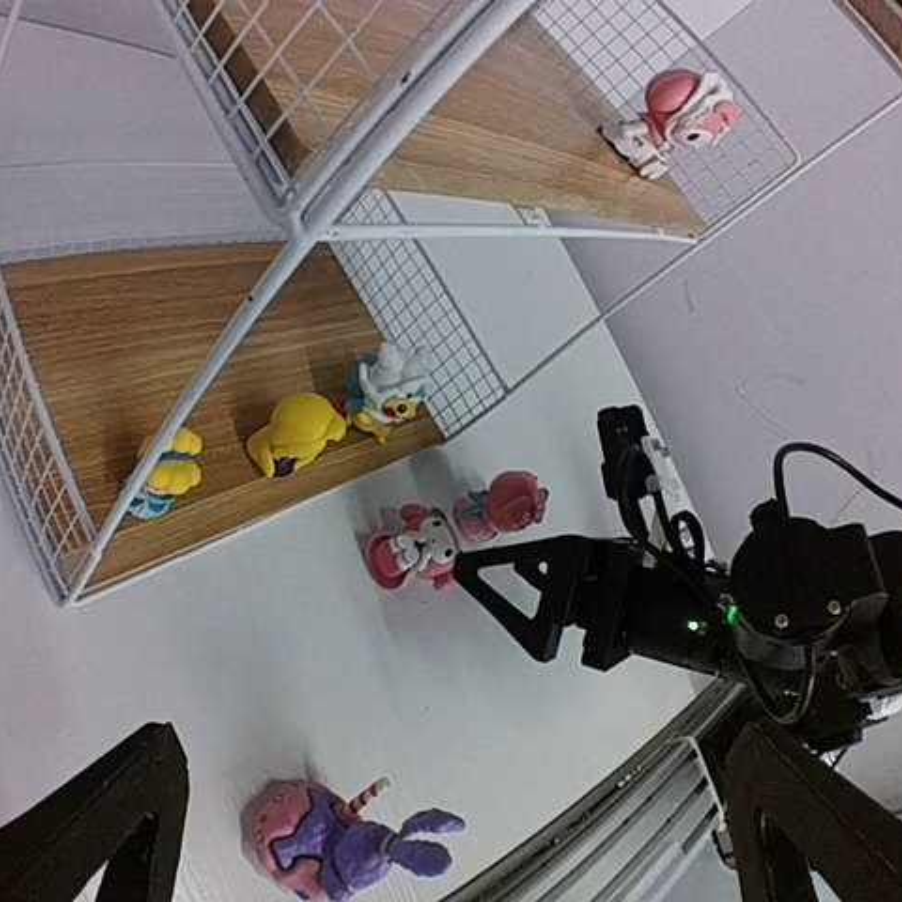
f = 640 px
Pushing the yellow toy at column 179, row 474 rightward: does that bring it nearer the image centre?
yes
Which direction, right or left, in the image should the pink toy at column 512, row 502 be carried to place it onto the yellow toy at column 179, row 474?
left
